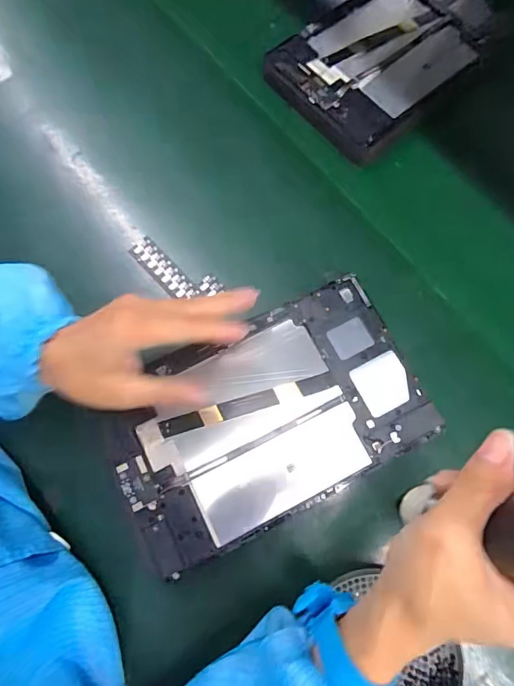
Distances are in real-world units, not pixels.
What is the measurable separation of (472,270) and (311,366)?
0.176m

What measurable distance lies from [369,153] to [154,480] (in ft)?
1.160

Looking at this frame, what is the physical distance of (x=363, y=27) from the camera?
1.466ft

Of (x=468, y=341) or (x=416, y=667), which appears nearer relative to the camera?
(x=416, y=667)

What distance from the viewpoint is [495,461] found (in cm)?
19.0

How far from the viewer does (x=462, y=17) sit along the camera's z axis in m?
0.448

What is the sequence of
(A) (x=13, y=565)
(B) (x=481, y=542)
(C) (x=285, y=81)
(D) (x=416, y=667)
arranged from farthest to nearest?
(C) (x=285, y=81)
(D) (x=416, y=667)
(A) (x=13, y=565)
(B) (x=481, y=542)

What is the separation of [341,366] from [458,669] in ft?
0.770

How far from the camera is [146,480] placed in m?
0.326

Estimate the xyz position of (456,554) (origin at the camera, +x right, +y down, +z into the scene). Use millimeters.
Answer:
(87, 93, 179)

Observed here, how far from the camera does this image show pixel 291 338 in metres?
0.349

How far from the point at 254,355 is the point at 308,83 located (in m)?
0.284

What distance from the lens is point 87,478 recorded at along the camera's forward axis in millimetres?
397

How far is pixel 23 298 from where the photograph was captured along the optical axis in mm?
319

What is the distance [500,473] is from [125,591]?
12.34 inches

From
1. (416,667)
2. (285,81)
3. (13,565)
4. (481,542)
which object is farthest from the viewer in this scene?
(285,81)

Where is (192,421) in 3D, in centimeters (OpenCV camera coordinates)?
(-5.0, 6.3, 34.1)

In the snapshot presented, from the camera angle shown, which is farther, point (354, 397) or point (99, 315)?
point (354, 397)

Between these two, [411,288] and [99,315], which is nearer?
[99,315]

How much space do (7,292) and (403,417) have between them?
305 mm

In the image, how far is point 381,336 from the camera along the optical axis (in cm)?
34.5

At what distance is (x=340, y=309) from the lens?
35.4cm

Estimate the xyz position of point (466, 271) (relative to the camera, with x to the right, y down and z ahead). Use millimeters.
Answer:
(189, -65, 377)
